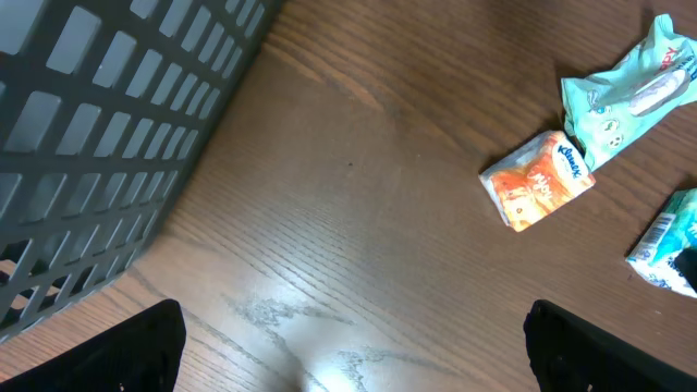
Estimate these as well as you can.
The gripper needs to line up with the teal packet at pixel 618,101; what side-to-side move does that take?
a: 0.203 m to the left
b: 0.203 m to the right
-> b
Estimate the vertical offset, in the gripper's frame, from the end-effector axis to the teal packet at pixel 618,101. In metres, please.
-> 0.020 m up
